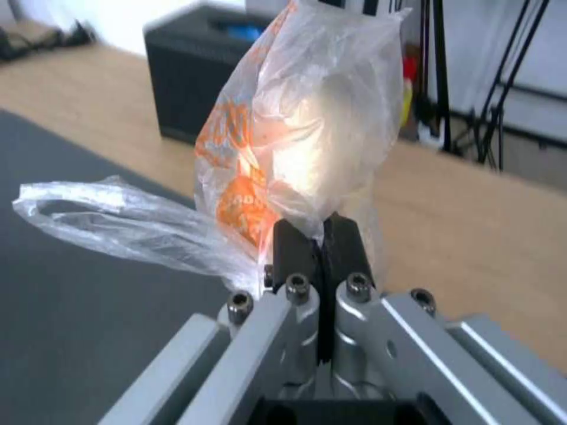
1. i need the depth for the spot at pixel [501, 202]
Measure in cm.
I'd estimate 30.8 centimeters.
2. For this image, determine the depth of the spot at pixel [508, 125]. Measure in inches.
The spot at pixel [508, 125] sits about 87.4 inches away.
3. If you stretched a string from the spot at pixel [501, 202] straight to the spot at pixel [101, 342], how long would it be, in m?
0.383 meters
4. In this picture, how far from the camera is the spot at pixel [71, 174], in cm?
It's about 28.4 centimeters away.
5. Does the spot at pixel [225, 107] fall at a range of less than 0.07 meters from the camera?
no
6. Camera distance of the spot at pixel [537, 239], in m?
The depth is 0.277 meters.
